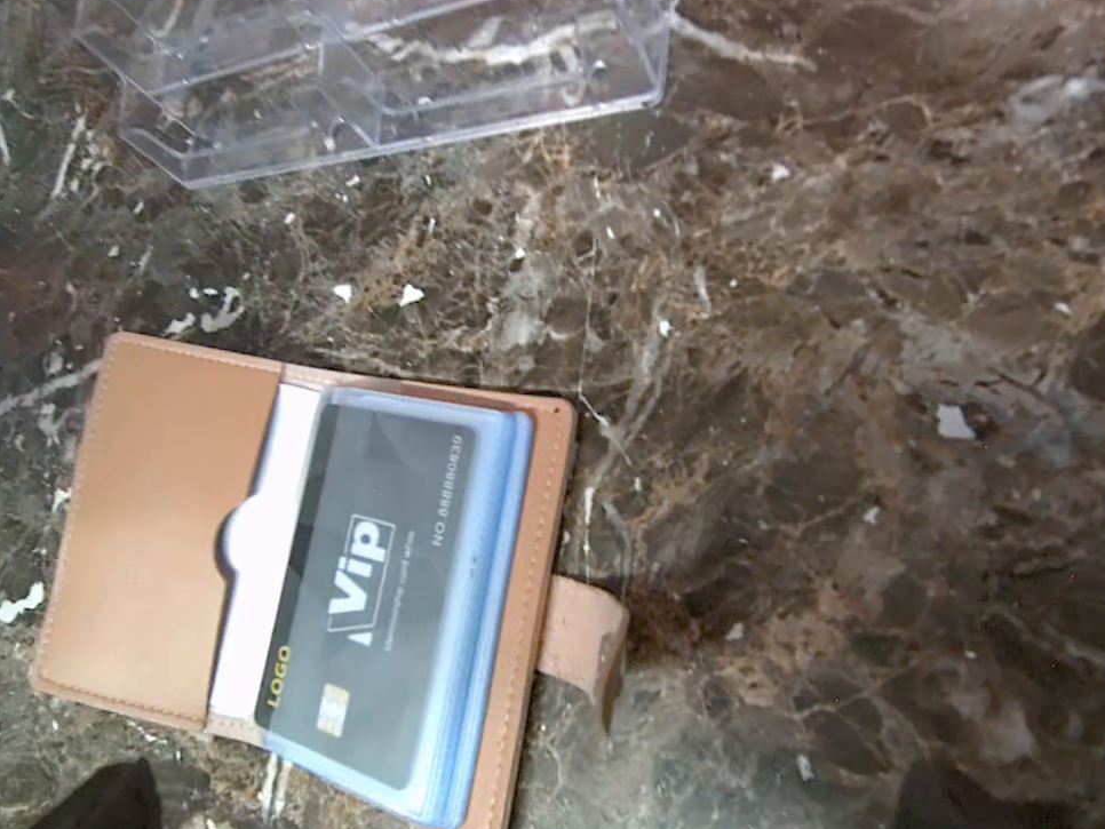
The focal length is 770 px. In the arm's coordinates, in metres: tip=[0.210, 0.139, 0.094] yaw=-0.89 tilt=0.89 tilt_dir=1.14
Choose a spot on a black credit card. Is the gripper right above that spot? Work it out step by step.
Black credit card: at (382, 594)
Where the gripper would land: (716, 724)
Gap right in the picture ≈ -0.085 m
Gap up in the picture ≈ 0.027 m
Picture right, in the arm's axes = (cos(yaw), sin(yaw)) = (cos(-0.89), sin(-0.89)) = (0.629, -0.777)
Picture up, in the arm's axes = (-sin(yaw), cos(yaw)) = (0.777, 0.629)
Move = gap right * picture right + gap up * picture up = -0.085 * (0.629, -0.777) + 0.027 * (0.777, 0.629) = (-0.032, 0.083) m
Goal = tip + move = (0.210, 0.139) + (-0.032, 0.083) = (0.178, 0.222) m
Distance to move = sqrt((-0.032)^2 + 0.083^2) = 0.089 m
Lined up (within 0.02 m)? 0.089 >= 0.02, so no
